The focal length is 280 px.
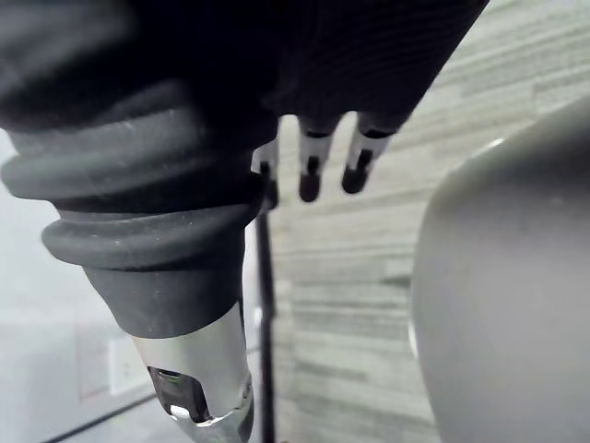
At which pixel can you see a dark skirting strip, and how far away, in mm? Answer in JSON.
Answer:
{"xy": [267, 305], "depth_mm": 757}

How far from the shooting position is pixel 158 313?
0.067m

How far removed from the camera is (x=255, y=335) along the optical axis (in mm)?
712

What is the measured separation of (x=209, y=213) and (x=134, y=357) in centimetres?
49.5

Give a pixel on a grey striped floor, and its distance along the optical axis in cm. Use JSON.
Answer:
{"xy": [341, 295], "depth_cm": 66.9}

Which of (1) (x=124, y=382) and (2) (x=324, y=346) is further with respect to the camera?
(2) (x=324, y=346)

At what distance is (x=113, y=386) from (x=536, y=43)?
895 millimetres

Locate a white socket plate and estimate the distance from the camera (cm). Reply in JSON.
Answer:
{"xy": [120, 365], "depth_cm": 42.9}

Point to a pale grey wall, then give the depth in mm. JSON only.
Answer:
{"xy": [47, 305], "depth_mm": 361}

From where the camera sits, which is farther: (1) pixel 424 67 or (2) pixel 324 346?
(2) pixel 324 346

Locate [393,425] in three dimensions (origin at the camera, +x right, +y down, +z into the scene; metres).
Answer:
(0.232, 0.423, 0.601)

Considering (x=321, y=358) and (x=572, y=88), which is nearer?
(x=572, y=88)

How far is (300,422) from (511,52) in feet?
3.021

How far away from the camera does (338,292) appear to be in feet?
2.210

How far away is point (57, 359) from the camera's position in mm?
365

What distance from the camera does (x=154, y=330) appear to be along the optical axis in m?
0.070

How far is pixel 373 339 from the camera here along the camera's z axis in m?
0.628

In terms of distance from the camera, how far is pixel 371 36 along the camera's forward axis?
60mm

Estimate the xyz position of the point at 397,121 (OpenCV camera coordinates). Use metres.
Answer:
(0.041, -0.041, 0.103)

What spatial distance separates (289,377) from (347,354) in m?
0.185

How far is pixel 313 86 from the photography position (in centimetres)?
7.4
